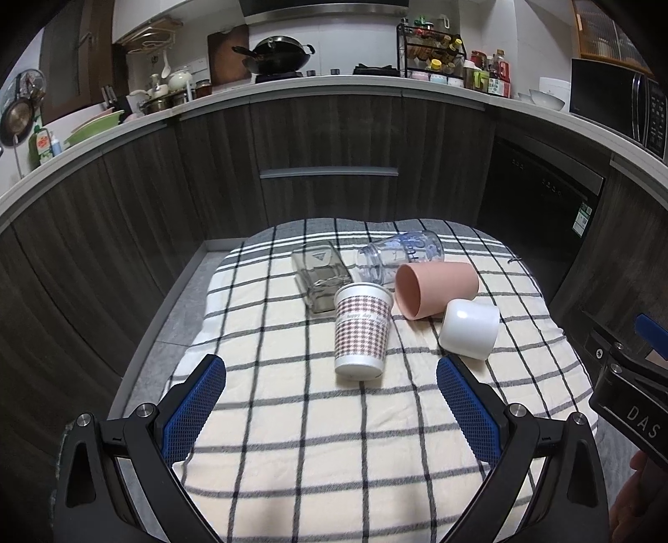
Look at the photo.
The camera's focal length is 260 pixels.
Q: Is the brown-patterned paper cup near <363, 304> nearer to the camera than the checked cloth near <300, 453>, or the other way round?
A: The checked cloth
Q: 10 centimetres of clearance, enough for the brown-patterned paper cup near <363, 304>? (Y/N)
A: Y
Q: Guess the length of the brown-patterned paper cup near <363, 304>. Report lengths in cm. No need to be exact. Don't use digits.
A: Eleven centimetres
